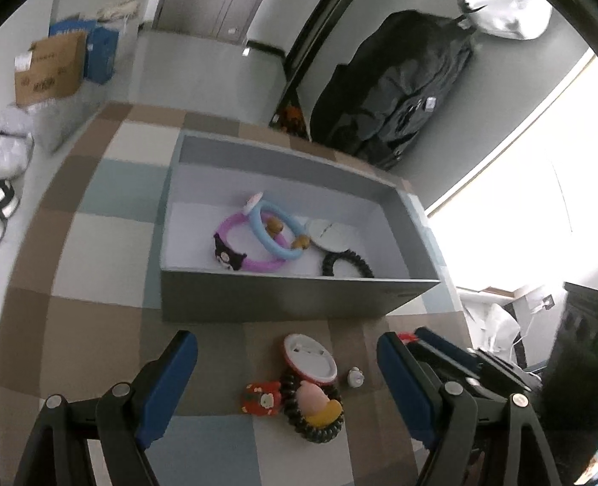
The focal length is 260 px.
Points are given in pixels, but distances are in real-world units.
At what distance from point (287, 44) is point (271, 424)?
8.344 feet

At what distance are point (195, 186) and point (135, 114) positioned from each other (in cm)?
14.5

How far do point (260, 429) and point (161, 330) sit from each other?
0.081 m

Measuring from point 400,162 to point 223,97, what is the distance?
0.984 metres

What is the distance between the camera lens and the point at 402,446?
0.485 ft

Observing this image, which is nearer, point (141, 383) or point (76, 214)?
point (141, 383)

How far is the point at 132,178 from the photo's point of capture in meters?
0.173

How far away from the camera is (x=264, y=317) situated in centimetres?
15.3

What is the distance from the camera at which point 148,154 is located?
7.64 inches

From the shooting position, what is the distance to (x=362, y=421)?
14.9cm

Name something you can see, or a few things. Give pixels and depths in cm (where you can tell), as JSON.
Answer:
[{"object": "grey box", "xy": [286, 292], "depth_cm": 12.6}, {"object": "dark coat", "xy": [397, 92], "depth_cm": 40.7}, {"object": "blue bangle", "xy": [273, 236]}, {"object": "pink charm", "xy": [311, 395], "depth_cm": 12.6}, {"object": "white disc", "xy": [329, 236], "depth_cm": 22.4}, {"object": "round white badge", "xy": [309, 357], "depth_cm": 14.7}]

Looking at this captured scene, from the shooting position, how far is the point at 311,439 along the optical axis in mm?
111

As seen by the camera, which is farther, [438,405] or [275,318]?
[275,318]

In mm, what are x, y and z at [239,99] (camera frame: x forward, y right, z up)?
(1175, -290, 742)

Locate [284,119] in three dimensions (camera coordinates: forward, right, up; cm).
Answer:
(106.5, -5.8, 54.2)

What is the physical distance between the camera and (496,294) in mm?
1139

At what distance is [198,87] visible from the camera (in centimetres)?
109.4
